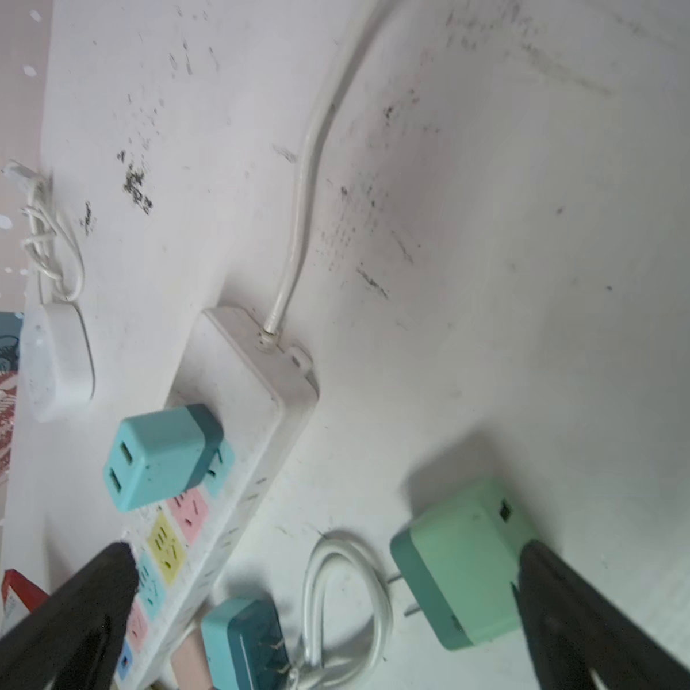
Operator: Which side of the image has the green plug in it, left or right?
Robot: right
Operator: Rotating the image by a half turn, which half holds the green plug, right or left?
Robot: left
